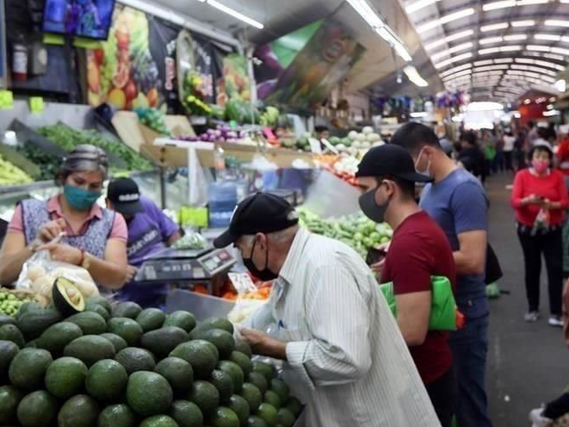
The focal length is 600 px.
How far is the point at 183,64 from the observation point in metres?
9.48

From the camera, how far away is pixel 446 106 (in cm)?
3024

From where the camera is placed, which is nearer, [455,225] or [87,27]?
[455,225]

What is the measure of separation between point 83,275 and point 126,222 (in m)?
1.10

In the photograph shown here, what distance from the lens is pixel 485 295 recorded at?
280 centimetres

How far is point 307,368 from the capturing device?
1698 mm

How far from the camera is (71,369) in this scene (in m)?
1.29

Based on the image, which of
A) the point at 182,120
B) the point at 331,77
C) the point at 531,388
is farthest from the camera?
the point at 331,77

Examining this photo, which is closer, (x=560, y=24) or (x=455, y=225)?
(x=455, y=225)

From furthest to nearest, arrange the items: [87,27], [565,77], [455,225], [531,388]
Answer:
[565,77] > [87,27] > [531,388] > [455,225]

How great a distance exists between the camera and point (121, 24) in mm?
7982

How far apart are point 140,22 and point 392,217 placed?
23.3ft

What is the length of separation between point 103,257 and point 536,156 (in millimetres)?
4336

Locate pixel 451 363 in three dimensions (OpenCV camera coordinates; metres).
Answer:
(0.66, 0.60, 2.36)

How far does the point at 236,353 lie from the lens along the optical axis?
1.68 m

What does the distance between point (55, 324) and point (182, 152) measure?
4.63m

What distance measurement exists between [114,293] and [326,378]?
177 centimetres

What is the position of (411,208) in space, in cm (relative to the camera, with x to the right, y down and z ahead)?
(48, -2, 227)

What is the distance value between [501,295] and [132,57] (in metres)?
5.66

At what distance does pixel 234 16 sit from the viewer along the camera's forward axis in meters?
9.73

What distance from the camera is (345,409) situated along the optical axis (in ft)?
5.89

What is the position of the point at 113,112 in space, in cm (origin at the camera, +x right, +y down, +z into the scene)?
(-212, -125, 751)

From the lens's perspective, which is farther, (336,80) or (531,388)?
(336,80)
